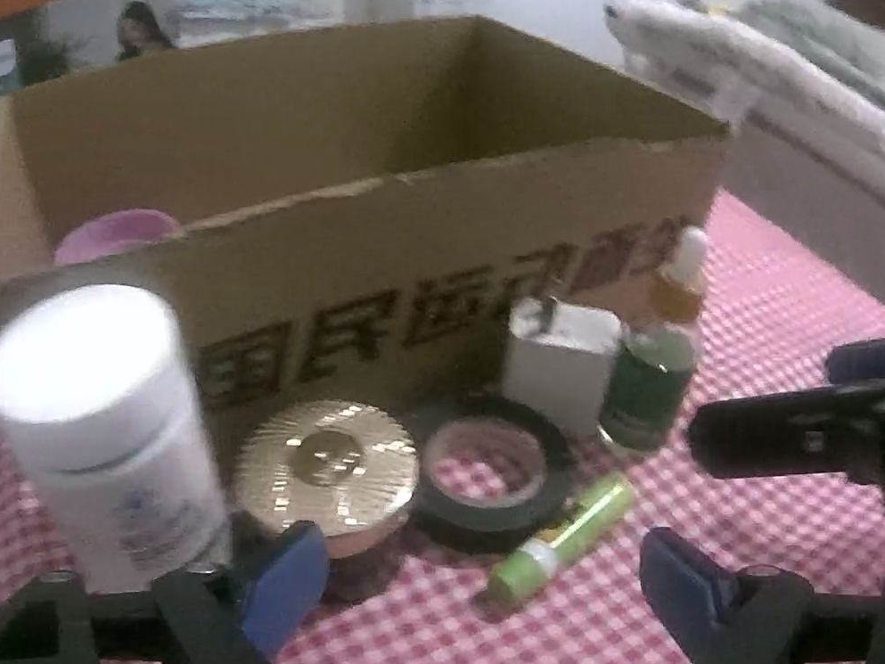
Q: After rotating the frame by 180°, which direction from the purple cup, left or right, would you look to find the tape roll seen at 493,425?
A: Left
Q: After spinning the image half a turn, is the small bottle seen at 657,361 on the right-hand side?
A: No
Q: Moving the purple cup away from the photo's centre by pushing: which side is the pusher on, right or left?
A: Right
Q: To crop away whatever lies beyond the small bottle seen at 657,361, on the side opposite the tape roll, which edge of the image would you trim, right or left?
A: Right
